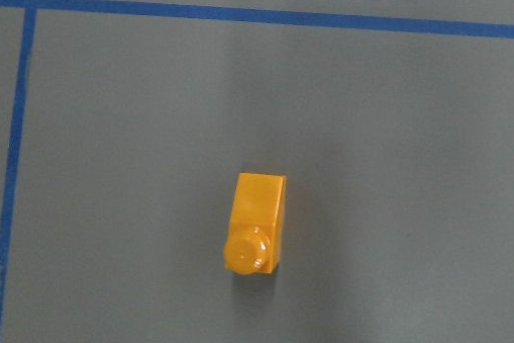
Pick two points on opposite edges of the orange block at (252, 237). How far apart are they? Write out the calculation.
Physical size ~ 6.8 cm
Opposite edges: (250, 273), (258, 174)
Apparent size = sqrt((258 - 250)**2 + (273 - 174)**2) = 99 px
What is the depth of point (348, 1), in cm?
35.1
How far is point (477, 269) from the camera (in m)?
0.335
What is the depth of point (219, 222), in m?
0.347
